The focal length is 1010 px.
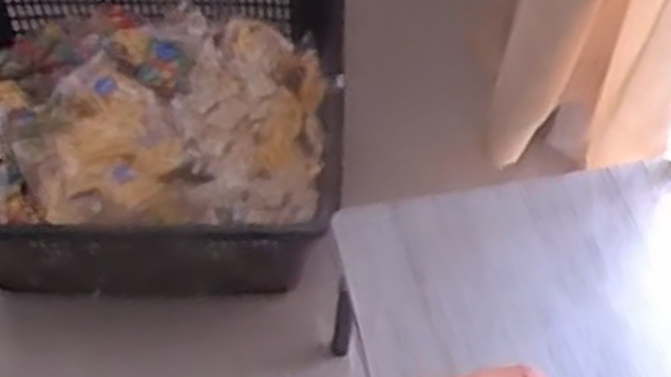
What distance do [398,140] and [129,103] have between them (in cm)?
45.0

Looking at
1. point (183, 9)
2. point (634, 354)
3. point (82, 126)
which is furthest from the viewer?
point (183, 9)

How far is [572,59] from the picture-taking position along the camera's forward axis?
4.245 ft

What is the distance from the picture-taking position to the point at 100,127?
1.325 m

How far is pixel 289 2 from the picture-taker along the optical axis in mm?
1467

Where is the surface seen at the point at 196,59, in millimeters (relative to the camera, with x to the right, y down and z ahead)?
(-197, -183, 1434)

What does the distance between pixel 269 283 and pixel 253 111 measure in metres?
0.244

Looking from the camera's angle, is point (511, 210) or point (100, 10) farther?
point (100, 10)

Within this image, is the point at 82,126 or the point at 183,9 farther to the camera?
the point at 183,9

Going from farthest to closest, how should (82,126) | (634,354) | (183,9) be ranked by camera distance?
(183,9)
(82,126)
(634,354)

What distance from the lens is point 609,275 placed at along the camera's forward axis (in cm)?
104.8

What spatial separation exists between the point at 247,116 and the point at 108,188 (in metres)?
0.223

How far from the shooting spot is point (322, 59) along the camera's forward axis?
146.0 centimetres

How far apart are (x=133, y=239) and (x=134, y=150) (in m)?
0.131

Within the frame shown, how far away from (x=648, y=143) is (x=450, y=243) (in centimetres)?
28.3

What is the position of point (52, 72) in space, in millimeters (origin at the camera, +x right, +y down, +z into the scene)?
(-406, -166, 1451)

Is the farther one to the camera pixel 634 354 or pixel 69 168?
pixel 69 168

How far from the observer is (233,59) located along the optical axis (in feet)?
4.722

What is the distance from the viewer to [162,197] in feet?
4.273

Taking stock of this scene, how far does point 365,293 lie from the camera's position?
110.5 centimetres

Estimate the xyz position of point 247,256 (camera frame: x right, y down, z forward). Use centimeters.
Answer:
(-12.0, 9.2, 138.7)

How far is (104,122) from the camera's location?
4.367 feet

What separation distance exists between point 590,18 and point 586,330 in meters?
0.399
